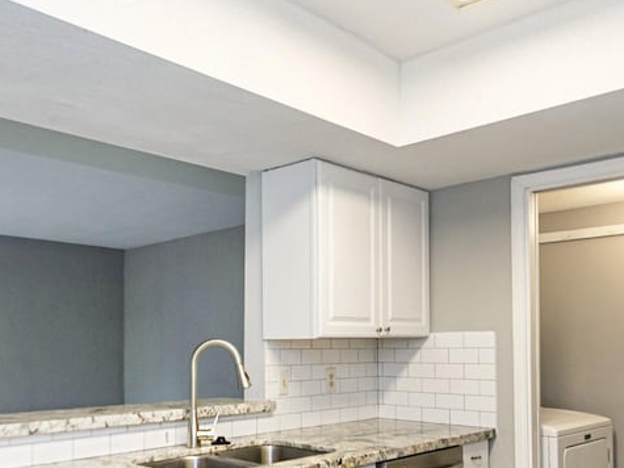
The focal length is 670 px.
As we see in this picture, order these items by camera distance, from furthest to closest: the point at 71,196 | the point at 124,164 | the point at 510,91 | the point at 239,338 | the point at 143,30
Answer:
the point at 239,338, the point at 71,196, the point at 124,164, the point at 510,91, the point at 143,30

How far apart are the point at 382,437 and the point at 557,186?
1404mm

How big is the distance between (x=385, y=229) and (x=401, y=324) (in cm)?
47

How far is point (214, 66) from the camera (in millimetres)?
2055

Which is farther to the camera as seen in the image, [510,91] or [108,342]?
[108,342]

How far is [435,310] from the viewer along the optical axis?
11.8 feet

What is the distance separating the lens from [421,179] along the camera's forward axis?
343 cm

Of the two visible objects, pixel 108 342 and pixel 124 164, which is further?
pixel 108 342

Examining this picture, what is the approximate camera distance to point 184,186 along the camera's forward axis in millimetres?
4473

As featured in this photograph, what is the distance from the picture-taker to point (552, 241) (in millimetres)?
4555

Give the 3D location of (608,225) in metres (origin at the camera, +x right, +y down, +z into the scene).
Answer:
(1.76, -0.03, 4.35)

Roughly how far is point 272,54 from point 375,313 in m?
1.41

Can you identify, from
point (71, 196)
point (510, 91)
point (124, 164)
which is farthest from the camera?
point (71, 196)

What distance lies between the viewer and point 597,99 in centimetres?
242

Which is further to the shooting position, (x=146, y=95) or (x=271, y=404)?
(x=271, y=404)

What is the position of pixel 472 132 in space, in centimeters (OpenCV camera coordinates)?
(58, -37, 269)

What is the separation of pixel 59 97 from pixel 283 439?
5.55ft

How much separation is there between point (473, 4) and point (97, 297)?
5.55 metres

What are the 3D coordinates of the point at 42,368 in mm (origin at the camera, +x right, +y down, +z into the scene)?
(-2672, 1328, 6320)

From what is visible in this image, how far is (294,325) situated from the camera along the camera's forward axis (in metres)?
2.97

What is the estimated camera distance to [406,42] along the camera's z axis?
268cm

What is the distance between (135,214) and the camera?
5.44 m

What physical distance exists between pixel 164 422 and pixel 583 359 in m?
2.90
